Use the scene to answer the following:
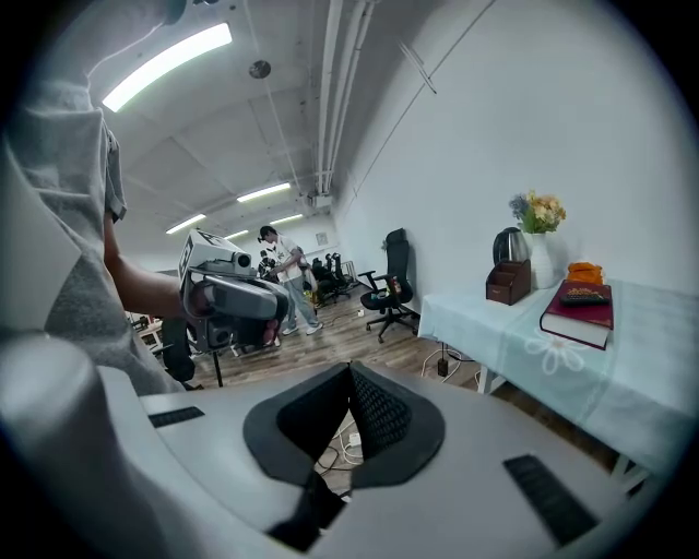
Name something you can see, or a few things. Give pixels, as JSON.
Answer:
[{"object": "brown wooden container", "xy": [508, 283]}, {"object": "black remote control", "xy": [584, 299]}]

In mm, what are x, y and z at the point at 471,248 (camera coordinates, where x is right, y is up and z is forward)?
(829, 240, 983)

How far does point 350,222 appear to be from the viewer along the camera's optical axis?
4196 millimetres

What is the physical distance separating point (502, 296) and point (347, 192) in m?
3.730

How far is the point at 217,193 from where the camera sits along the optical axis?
118.16 inches

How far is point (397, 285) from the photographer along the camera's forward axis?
186.7 cm

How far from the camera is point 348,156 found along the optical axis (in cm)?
273.5

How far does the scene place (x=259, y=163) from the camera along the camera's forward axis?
9.090 feet

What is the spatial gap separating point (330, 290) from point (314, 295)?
454 mm

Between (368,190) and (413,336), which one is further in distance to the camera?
(368,190)

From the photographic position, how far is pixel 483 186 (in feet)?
2.413

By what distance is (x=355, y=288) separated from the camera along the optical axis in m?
4.377

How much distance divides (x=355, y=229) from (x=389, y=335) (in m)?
2.805

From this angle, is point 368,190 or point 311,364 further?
point 368,190

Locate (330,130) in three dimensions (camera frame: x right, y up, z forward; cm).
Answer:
(-28.2, 209.8, 178.5)

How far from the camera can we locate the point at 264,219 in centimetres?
483.1

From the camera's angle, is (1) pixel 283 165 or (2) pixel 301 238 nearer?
(1) pixel 283 165

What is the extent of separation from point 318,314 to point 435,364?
2363 mm
